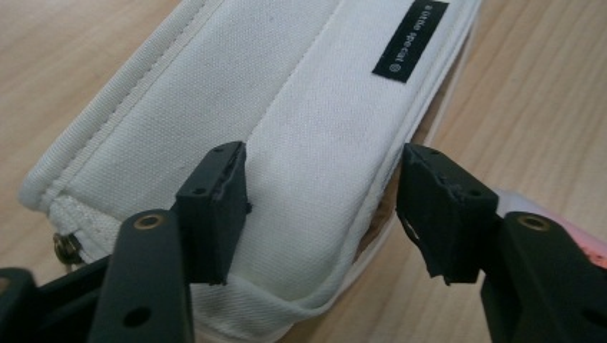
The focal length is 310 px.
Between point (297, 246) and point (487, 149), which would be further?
point (487, 149)

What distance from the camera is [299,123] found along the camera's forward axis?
0.387 feet

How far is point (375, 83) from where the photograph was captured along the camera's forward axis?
4.92 inches

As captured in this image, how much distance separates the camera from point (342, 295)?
0.12m

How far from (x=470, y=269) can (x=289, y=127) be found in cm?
7.4

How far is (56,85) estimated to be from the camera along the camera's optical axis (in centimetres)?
13.6

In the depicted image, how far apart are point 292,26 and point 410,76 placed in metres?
0.05

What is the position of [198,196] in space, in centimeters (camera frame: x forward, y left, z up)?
(7.1, 2.4, -0.6)

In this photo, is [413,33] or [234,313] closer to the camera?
[234,313]

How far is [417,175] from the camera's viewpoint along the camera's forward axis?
0.09 metres

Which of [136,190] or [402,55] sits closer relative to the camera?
[136,190]

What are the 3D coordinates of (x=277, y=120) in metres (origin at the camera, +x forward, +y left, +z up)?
(0.120, 0.010, 0.020)

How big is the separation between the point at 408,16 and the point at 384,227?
3.76 inches

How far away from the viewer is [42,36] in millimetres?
142

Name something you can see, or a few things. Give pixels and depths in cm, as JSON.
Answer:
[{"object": "black label", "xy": [410, 40], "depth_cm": 13.5}]

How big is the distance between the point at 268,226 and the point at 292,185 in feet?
0.05

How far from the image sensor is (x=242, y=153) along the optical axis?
0.10 meters

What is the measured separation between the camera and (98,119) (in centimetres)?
10.6
